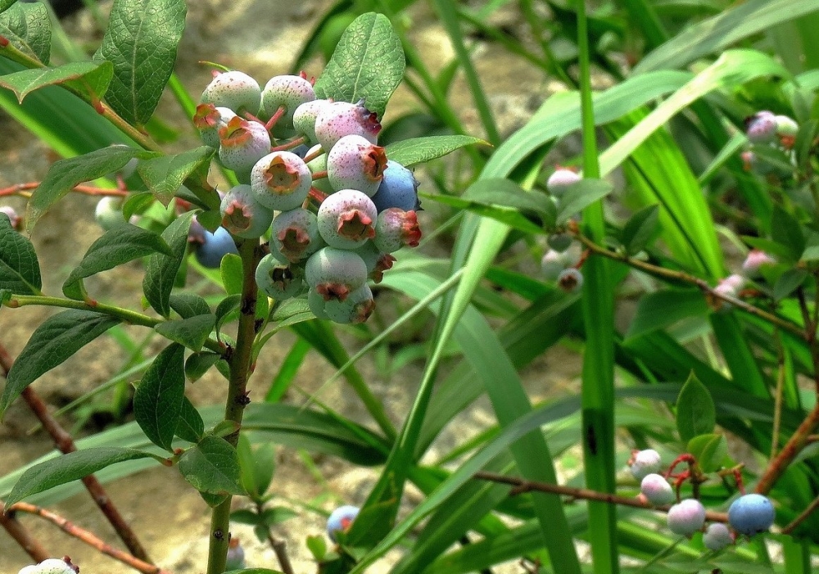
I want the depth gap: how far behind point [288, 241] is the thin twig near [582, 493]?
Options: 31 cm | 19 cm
19 cm
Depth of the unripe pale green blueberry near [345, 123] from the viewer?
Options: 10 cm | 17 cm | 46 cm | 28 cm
28 cm
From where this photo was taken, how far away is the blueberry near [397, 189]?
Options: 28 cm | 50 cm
28 cm
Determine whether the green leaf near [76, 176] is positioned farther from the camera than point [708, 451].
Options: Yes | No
No
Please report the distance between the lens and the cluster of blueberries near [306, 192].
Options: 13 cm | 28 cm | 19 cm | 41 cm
28 cm
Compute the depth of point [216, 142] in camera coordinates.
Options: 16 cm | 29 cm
29 cm
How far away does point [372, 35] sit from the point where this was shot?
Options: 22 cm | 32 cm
32 cm
